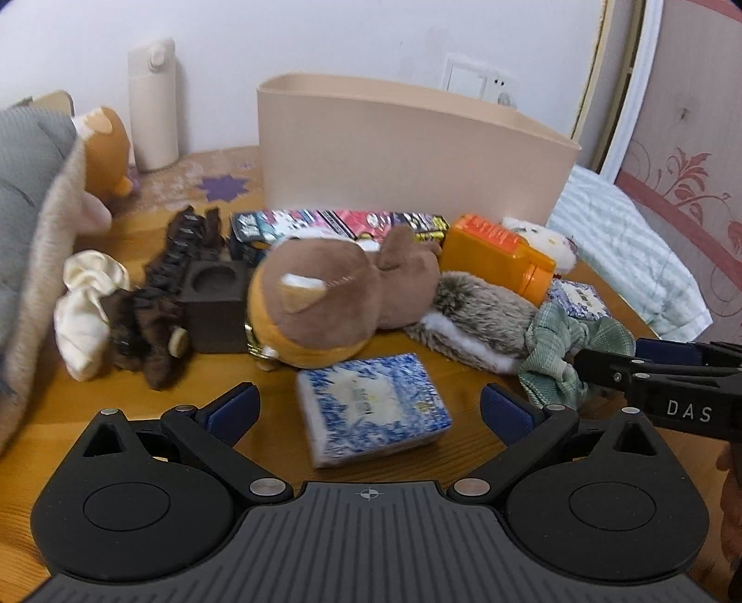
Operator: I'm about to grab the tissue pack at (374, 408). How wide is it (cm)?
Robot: Approximately 6.6 centimeters.
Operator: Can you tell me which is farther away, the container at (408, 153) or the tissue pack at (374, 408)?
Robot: The container.
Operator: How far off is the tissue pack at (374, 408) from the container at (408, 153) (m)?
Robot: Approximately 0.182 meters.
